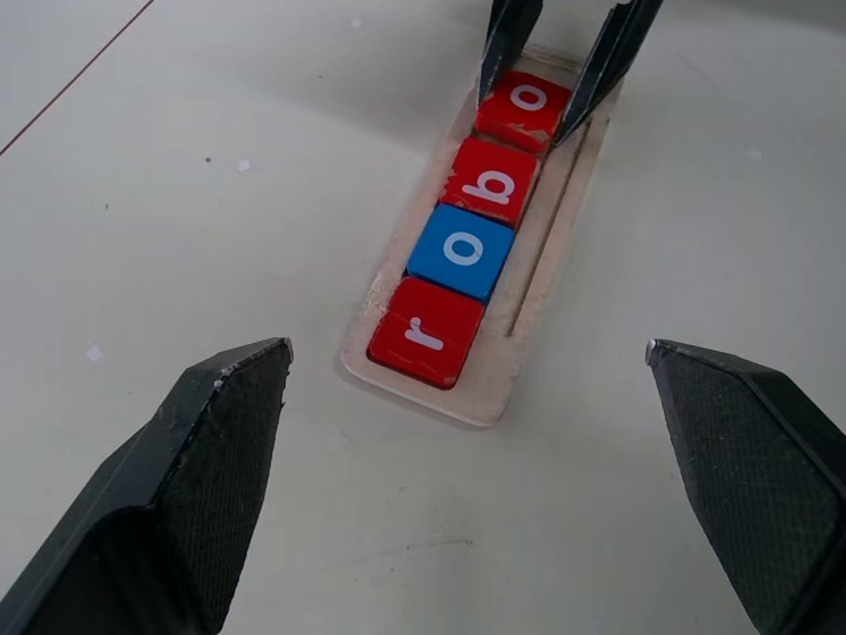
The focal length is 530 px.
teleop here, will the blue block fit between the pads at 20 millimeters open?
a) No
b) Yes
a)
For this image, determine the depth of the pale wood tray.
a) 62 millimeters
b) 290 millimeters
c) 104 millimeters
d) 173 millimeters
d)
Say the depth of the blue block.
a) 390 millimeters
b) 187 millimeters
b)
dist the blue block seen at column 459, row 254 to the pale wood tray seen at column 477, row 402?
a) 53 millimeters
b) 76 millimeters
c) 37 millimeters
a)
